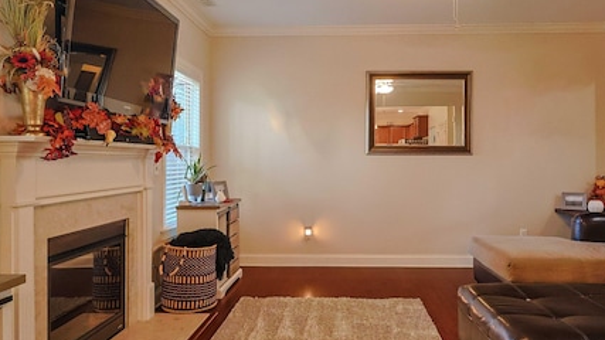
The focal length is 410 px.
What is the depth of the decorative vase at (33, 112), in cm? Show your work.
Edges: (26, 84), (26, 133)
Actual span ~ 22.2 cm
Apparent span = 133 - 84 = 49 px
Depth = focal length * actual span / apparent span = 410 * 22.2 / 49 = 185.8 cm
